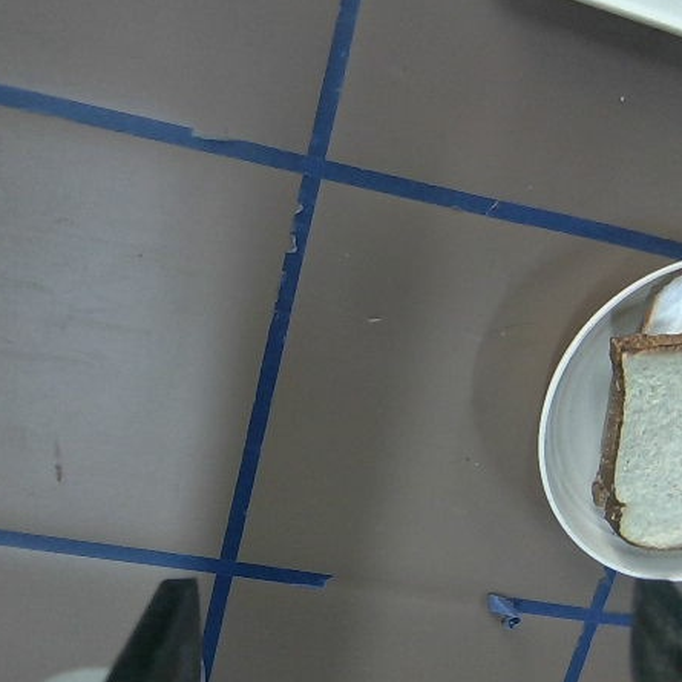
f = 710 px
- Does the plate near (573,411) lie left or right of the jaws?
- Right.
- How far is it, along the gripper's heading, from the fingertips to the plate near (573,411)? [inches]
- 10.1 in.
